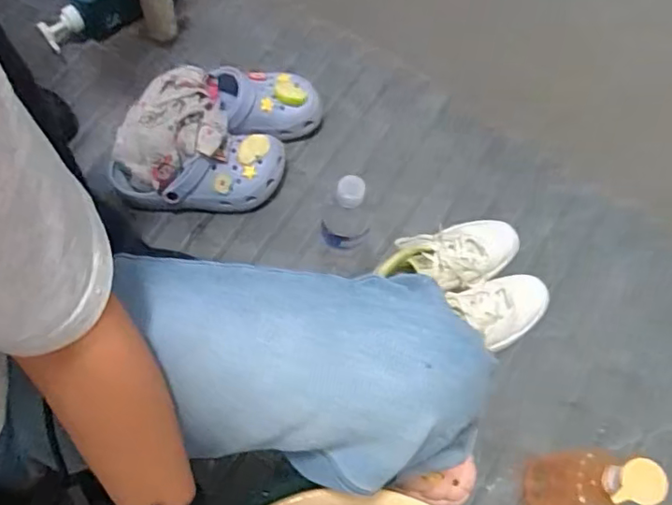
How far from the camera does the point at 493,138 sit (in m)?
0.953

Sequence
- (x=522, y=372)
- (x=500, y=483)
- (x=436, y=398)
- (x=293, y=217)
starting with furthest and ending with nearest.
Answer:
(x=293, y=217) → (x=522, y=372) → (x=500, y=483) → (x=436, y=398)

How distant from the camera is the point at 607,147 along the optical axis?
888 millimetres

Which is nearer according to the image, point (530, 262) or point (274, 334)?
point (274, 334)

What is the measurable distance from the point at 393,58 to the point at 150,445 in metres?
0.805

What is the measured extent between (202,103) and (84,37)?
0.938 ft

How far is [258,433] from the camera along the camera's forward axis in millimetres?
355

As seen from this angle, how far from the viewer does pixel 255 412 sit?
34.9cm

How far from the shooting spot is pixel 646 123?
840 millimetres

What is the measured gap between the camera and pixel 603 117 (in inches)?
34.20

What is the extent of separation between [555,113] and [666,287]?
0.305 meters

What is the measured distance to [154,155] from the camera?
783 mm

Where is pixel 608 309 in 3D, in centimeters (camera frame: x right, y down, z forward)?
(39.5, 8.8, 83.7)

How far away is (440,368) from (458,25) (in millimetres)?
714

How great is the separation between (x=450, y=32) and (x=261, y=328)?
28.24 inches

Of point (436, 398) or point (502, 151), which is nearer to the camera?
point (436, 398)

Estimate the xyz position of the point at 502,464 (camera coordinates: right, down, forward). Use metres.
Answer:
(0.226, 0.291, 0.745)

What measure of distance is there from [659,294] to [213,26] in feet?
2.757

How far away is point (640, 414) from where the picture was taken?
0.775 meters

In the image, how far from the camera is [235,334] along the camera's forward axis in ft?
1.152

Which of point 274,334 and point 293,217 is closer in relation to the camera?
point 274,334

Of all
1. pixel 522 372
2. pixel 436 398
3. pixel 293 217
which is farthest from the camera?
pixel 293 217

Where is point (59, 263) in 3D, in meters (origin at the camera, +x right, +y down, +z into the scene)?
(-0.134, 0.006, 0.269)
